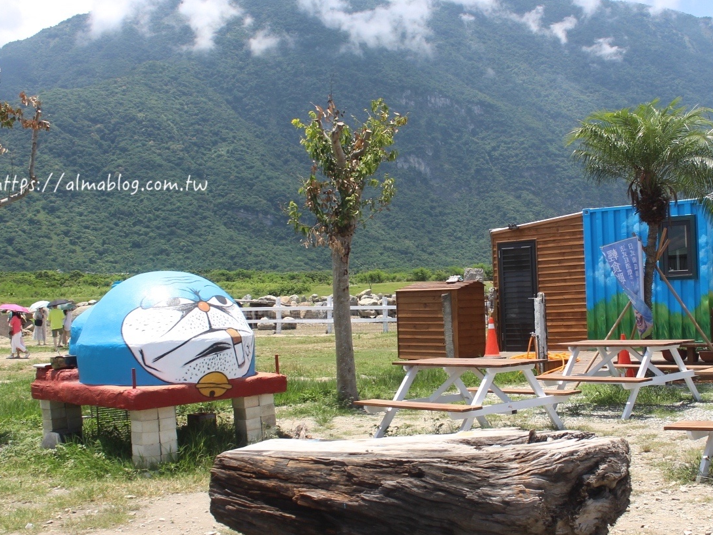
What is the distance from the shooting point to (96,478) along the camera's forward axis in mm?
8043

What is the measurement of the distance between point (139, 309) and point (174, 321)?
15.5 inches

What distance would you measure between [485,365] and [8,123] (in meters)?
6.04

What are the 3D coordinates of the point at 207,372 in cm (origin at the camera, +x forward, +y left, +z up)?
(852, 132, -94)

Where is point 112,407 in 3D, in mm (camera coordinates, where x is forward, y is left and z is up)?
(8364, 2115, -1217)

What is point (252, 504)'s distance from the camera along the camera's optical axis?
5.05 m

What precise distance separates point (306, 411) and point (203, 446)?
9.27 ft

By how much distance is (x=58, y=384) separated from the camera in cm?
907

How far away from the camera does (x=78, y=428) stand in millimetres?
9674

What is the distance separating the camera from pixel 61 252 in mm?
80242

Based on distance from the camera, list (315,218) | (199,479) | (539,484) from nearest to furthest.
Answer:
(539,484) < (199,479) < (315,218)

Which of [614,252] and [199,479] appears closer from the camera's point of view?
[199,479]

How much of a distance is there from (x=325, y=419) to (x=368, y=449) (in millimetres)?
5947

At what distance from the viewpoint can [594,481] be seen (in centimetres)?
473

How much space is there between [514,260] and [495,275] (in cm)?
67

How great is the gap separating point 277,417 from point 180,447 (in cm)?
239

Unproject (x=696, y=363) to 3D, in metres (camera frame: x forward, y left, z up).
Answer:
(14.24, -5.25, -1.49)

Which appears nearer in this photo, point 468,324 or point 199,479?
point 199,479

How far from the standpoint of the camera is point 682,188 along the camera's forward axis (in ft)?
46.6

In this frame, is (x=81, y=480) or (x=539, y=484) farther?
(x=81, y=480)

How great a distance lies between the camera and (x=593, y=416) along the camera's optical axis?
34.1 ft

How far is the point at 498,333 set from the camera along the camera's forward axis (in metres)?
19.8

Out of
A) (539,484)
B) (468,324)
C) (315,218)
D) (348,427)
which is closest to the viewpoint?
(539,484)
